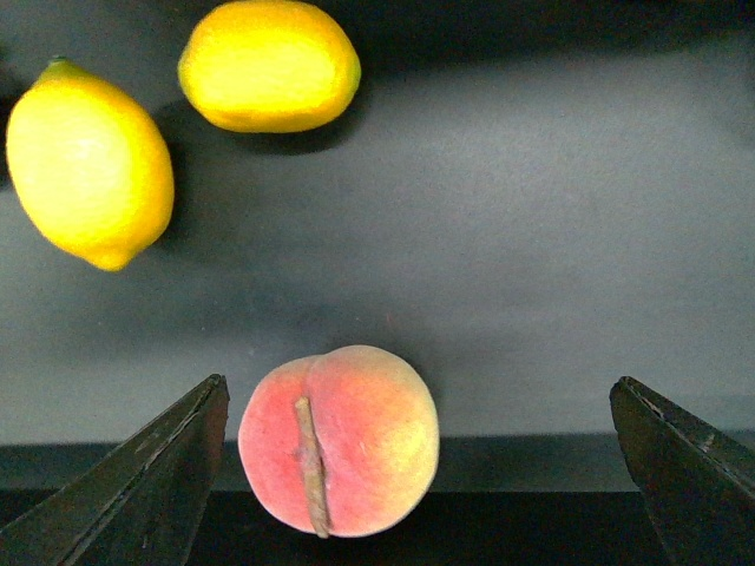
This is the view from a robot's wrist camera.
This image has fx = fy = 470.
How far left or right should I steer the arm to line up with the peach (millimeters)?
Answer: Left by 22 mm.
My camera shows the peach; should I move up or down in this frame to point straight at it?
Answer: Down.
Measured only along the gripper's pointing direction, how far away from the fingertips is the peach (millimeters)?
Answer: Roughly 45 mm.
